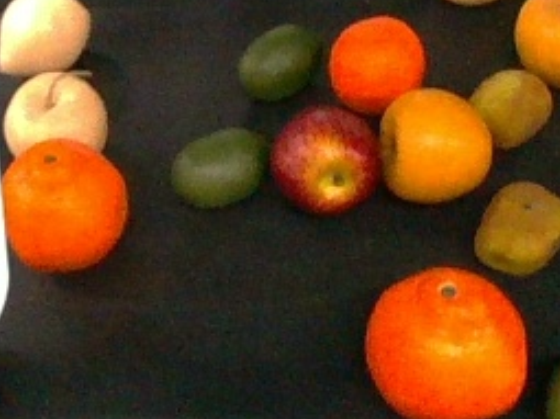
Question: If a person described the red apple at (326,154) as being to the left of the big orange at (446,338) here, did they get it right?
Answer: yes

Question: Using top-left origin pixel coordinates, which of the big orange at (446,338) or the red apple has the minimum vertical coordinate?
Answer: the red apple

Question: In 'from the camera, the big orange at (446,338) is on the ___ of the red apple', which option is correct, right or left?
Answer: right

